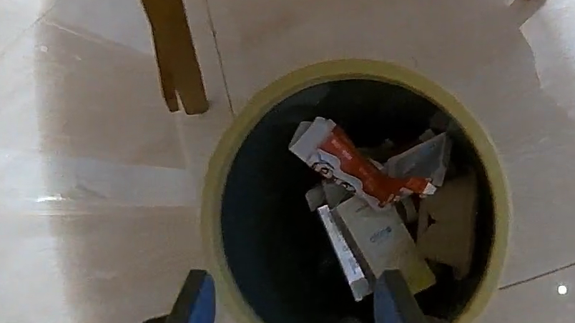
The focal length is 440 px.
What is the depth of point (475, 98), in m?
0.50
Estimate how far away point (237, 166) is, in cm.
36.3
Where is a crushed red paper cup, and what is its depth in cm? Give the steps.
Pixel: (318, 143)
Edges: (297, 130), (404, 195)
Size in pixels = sqrt((404 - 297)^2 + (195 - 130)^2) = 125 px
True size ≈ 11.1 cm
Depth = focal length * true size / size in pixels = 440 * 11.1 / 125 = 39.1 cm
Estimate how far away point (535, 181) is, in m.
0.47
